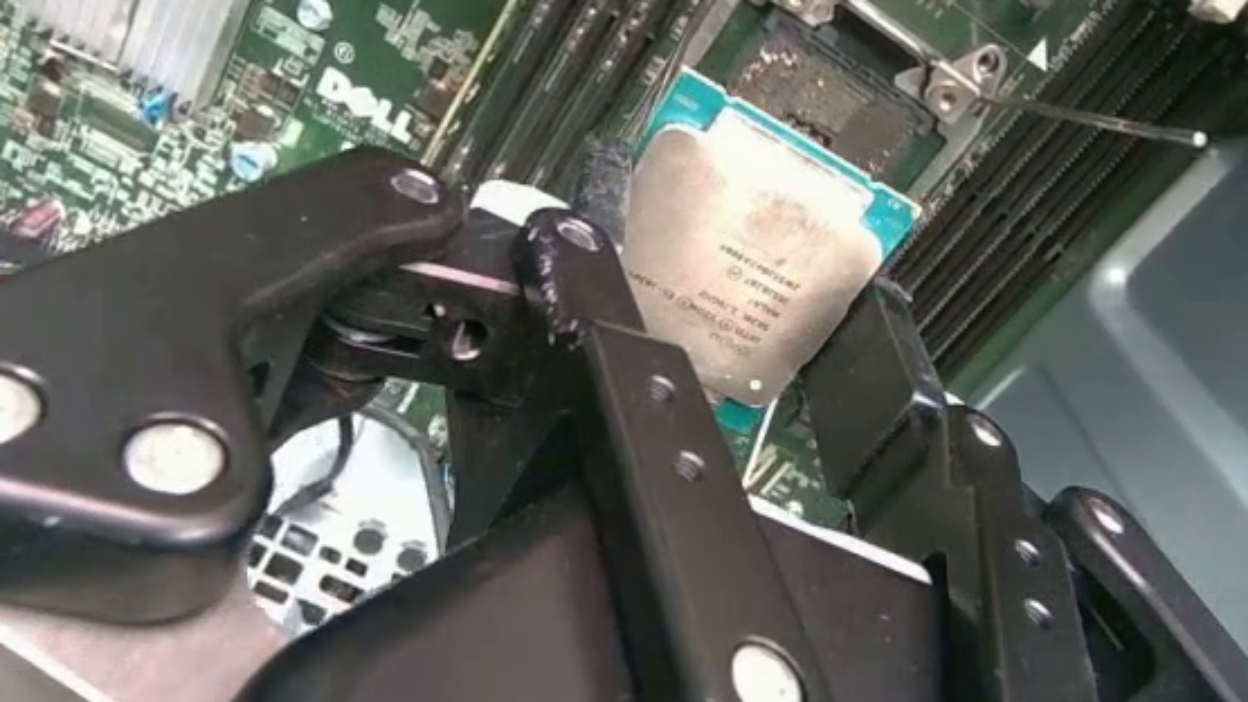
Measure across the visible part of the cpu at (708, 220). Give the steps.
Physical span ≈ 4.3 cm
Edge pixels: (636, 159), (836, 327)
Span in the image = √((836 - 636)² + (327 - 159)²) = 261 px
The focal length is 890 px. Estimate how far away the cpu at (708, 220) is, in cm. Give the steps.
Depth = focal length · physical span / span in the image = 890 · 4.3 / 261 = 14.7 cm
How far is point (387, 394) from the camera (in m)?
0.281
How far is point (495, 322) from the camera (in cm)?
10.4
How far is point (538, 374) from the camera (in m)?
0.097
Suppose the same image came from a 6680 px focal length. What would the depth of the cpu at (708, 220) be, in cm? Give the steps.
Depth = focal length · physical span / span in the image = 6680 · 4.3 / 261 = 110.1 cm
